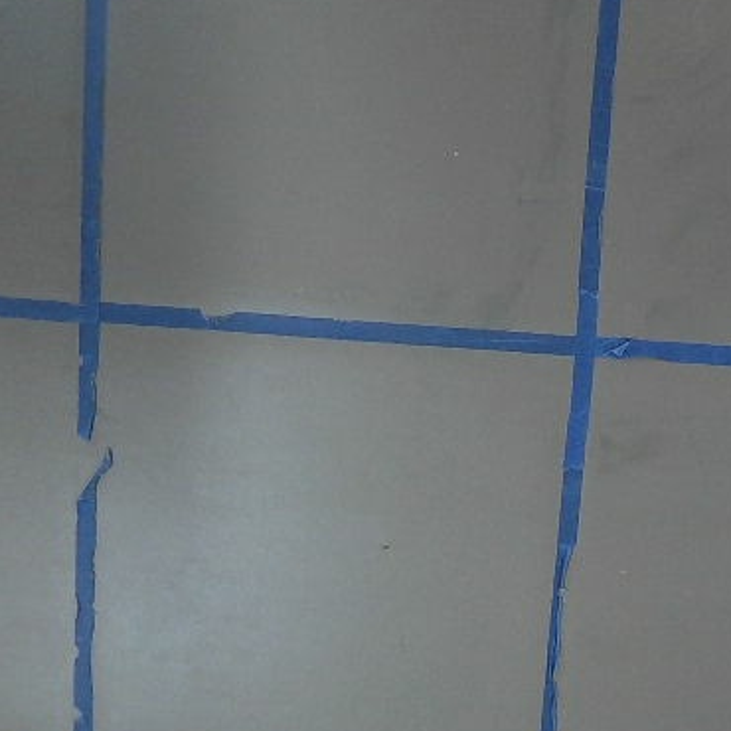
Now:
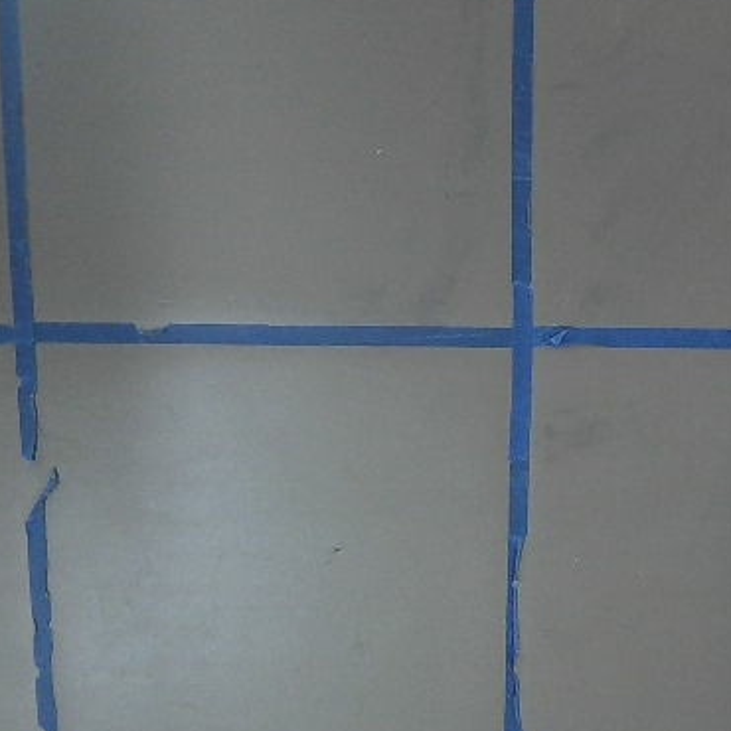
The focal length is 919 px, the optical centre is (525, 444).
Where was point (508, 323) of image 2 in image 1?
[572, 331]
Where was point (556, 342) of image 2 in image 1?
[618, 353]
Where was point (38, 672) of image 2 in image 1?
[77, 652]
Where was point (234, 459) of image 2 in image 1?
[289, 450]
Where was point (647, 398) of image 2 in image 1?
[704, 414]
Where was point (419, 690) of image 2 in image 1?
[458, 693]
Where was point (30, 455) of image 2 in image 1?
[86, 434]
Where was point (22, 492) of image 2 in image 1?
[76, 471]
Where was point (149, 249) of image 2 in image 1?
[220, 237]
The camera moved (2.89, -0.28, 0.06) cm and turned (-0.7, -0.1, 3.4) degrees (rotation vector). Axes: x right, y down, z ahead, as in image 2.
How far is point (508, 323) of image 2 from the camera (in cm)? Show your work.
In image 1: (572, 331)
Lens distortion: small
With the camera's turn undone = (572, 331) rotated by (0.7, 0.1, -3.4) degrees = (567, 317)
Shift in x = 567 - 508 = 59 px
Pixels from centre = 567 - 525 = 42 px
Depth = (focal length * move right - pixels from centre * move ahead) / shift = (919 * 2.89 - 42 * 0.06) / 59 = (2655.91 - 2.52) / 59 = 2653.39 / 59 = 45.0 cm
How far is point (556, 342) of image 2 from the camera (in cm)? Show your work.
In image 1: (618, 353)
Lens distortion: small
With the camera's turn undone = (618, 353) rotated by (0.7, 0.1, -3.4) degrees = (614, 336)
Shift in x = 614 - 556 = 58 px
Pixels from centre = 614 - 525 = 89 px
Depth = (focal length * move right - pixels from centre * move ahead) / shift = (919 * 2.89 - 89 * 0.06) / 58 = (2655.91 - 5.34) / 58 = 2650.57 / 58 = 45.7 cm
